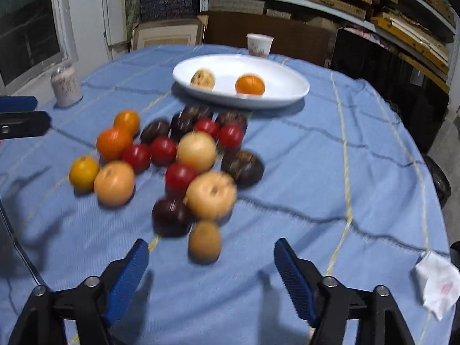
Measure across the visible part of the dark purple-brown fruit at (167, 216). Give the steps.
Real span ~ 3.3 cm
Edge pixels: (152, 216), (193, 216)
Span in pixels = 193 - 152 = 41 px
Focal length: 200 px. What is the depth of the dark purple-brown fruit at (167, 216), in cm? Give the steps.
Depth = focal length * real span / span in pixels = 200 * 3.3 / 41 = 16.1 cm
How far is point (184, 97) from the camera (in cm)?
31.7
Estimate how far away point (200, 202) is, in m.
0.155
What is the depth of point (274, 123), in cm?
27.2
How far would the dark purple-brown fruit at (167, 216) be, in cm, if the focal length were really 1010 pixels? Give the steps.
Depth = focal length * real span / span in pixels = 1010 * 3.3 / 41 = 81.3 cm
